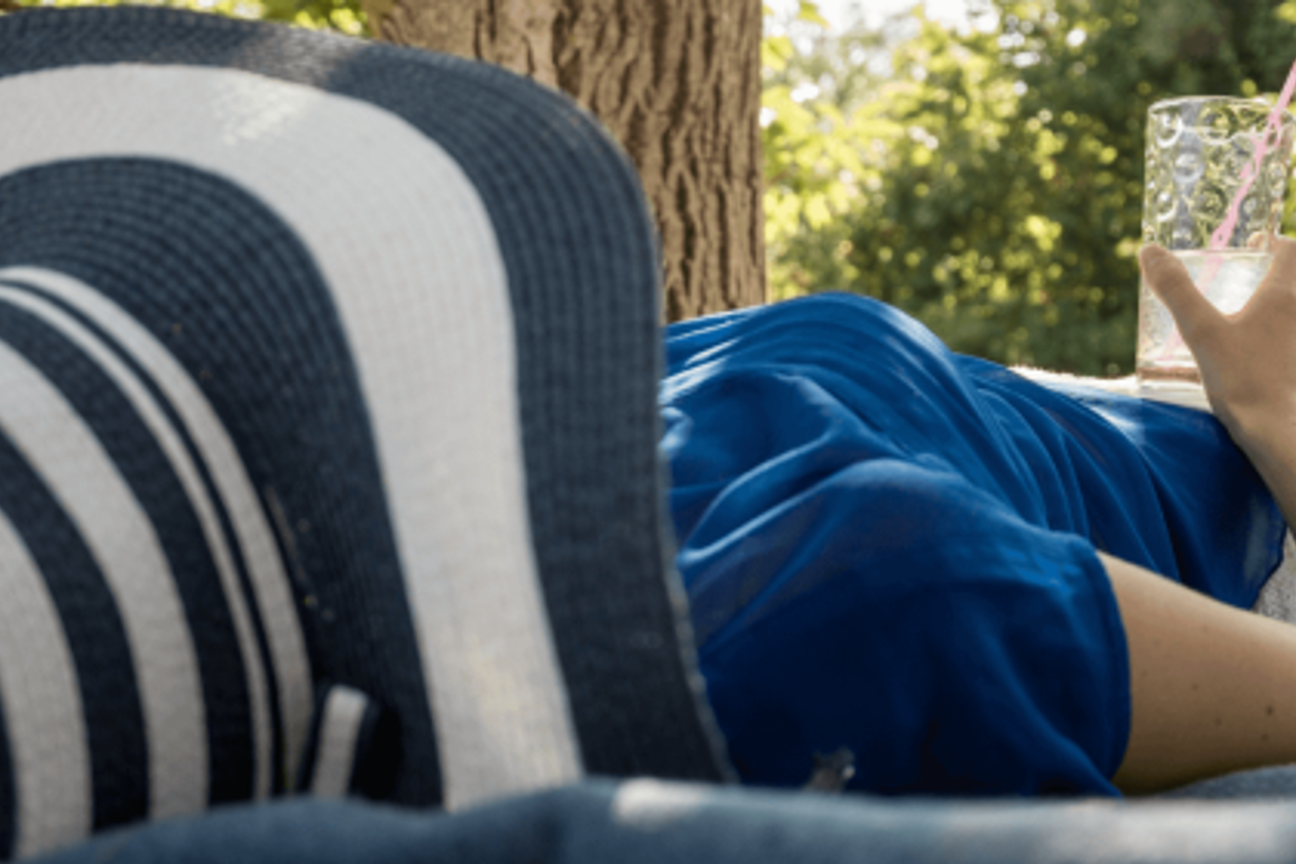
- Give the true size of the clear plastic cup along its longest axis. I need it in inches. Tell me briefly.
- Measured end to end, the clear plastic cup is approximately 5.6 inches.
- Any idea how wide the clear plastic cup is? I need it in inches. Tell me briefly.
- The real-world width of the clear plastic cup is close to 2.6 inches.
